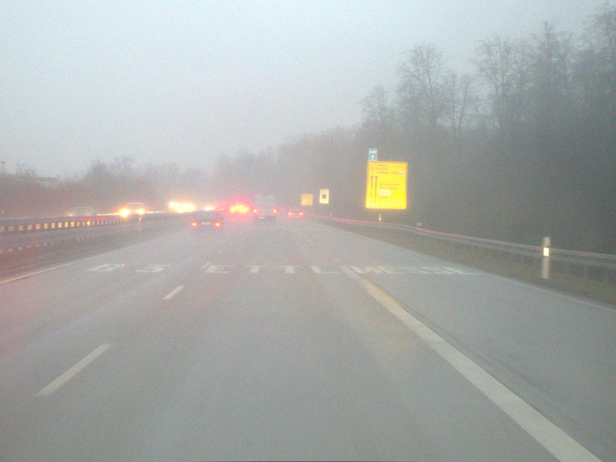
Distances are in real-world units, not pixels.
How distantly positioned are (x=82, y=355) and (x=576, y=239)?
716 inches

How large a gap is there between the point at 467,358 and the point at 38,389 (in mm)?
4567

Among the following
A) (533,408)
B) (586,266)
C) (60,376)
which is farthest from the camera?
(586,266)

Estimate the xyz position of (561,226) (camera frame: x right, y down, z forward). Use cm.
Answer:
(572, -11, 2982)

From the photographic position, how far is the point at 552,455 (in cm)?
843

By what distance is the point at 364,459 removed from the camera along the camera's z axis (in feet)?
25.9

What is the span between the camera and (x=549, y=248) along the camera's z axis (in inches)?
1175

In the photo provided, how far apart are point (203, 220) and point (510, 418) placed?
59.9 meters

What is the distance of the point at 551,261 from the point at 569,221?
99 centimetres

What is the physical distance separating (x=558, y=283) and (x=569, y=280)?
26 cm

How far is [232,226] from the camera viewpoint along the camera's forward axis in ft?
225

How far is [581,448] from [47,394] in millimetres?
4592

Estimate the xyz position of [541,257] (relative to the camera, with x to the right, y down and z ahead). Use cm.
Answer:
(531, 59, 2996)

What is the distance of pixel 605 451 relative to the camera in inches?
331

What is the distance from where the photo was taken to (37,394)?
1084 centimetres

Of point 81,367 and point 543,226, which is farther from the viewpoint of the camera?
point 543,226

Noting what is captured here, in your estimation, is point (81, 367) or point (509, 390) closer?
point (509, 390)

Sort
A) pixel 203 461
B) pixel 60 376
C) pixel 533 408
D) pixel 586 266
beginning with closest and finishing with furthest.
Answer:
pixel 203 461 < pixel 533 408 < pixel 60 376 < pixel 586 266

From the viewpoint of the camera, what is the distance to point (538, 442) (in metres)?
8.58

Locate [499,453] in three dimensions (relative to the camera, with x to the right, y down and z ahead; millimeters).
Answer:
(1197, 1383, 8261)

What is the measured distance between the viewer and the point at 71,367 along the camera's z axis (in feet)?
39.3

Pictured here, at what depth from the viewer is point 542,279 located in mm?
29743

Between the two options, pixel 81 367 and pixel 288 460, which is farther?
pixel 81 367
